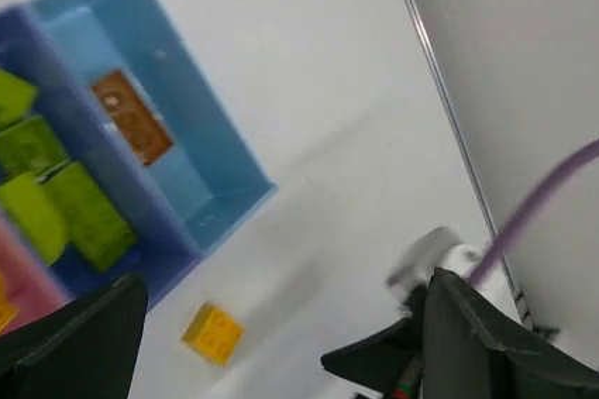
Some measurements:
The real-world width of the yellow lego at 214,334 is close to 3.5 cm.
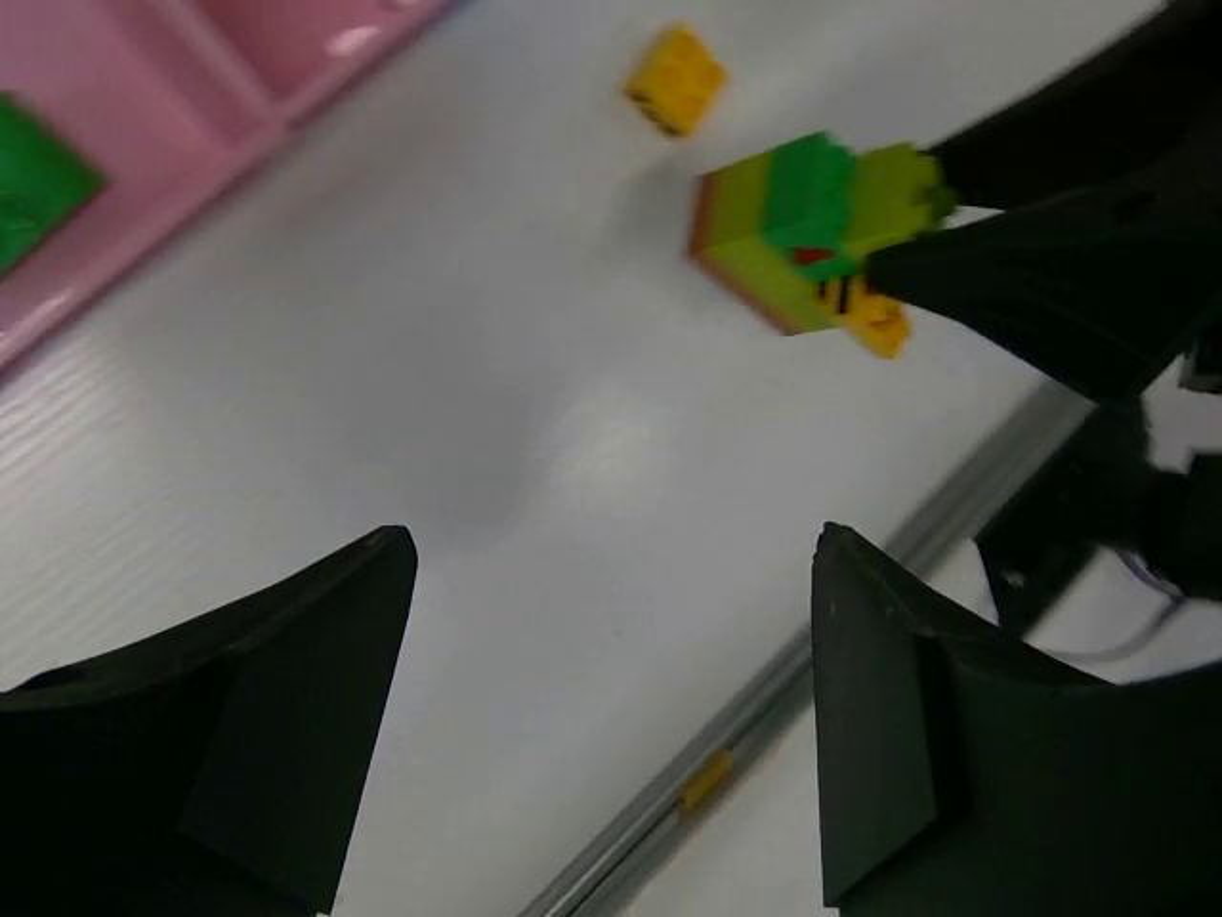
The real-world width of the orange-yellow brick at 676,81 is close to 3.2 cm.
